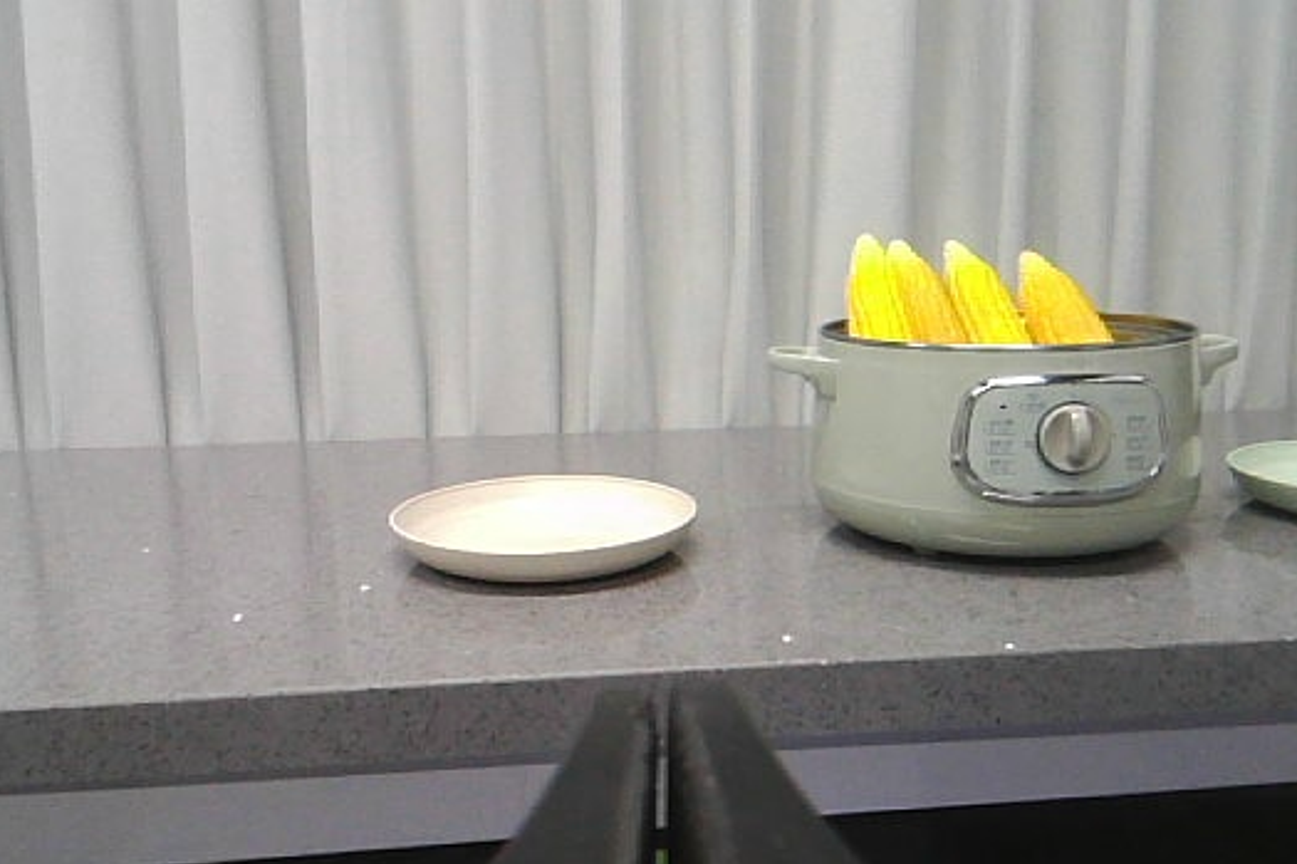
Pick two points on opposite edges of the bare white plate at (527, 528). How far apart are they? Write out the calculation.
True span ≈ 18.8 cm
Edges: (392, 528), (686, 528)
Apparent span = 686 - 392 = 294 px
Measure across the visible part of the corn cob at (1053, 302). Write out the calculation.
True span ≈ 4.1 cm
Edges: (1025, 319), (1079, 289)
Apparent span = √((1079 - 1025)² + (319 - 289)²) = 62 px
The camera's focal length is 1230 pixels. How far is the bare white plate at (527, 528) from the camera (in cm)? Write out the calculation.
Depth = focal length × true span / apparent span = 1230 × 18.8 / 294 = 78.7 cm
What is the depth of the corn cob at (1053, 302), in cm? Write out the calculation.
Depth = focal length × true span / apparent span = 1230 × 4.1 / 62 = 81.3 cm
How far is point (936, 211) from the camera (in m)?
1.21
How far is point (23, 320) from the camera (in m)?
1.15
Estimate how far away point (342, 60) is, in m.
1.11
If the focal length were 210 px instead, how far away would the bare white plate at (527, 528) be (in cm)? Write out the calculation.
Depth = focal length × true span / apparent span = 210 × 18.8 / 294 = 13.4 cm
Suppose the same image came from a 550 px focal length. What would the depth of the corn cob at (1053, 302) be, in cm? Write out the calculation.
Depth = focal length × true span / apparent span = 550 × 4.1 / 62 = 36.4 cm
